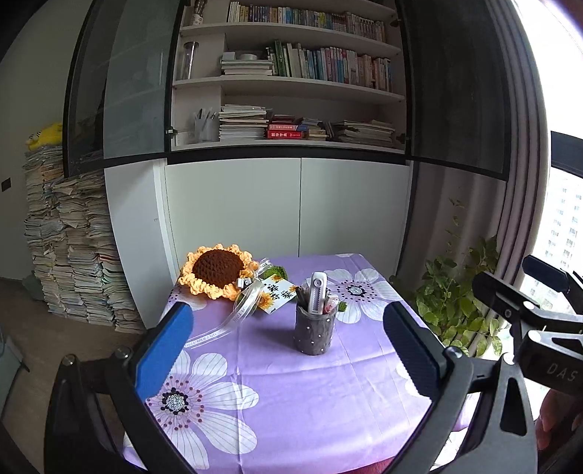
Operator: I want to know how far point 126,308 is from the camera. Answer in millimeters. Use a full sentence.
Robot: Point 126,308 lies at roughly 910 millimeters from the camera.
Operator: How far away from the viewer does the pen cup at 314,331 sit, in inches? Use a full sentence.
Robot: The estimated depth of the pen cup at 314,331 from the camera is 13.8 inches.
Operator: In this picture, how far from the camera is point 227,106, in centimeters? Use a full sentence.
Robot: Looking through the camera, point 227,106 is about 79.2 centimeters away.
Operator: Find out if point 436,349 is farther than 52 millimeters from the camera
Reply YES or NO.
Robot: YES.
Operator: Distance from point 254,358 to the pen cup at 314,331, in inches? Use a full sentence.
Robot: Between the pen cup at 314,331 and point 254,358, the distance is 4.7 inches.
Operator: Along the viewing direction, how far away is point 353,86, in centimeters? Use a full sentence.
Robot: From the viewpoint of this photo, point 353,86 is 77.6 centimeters away.
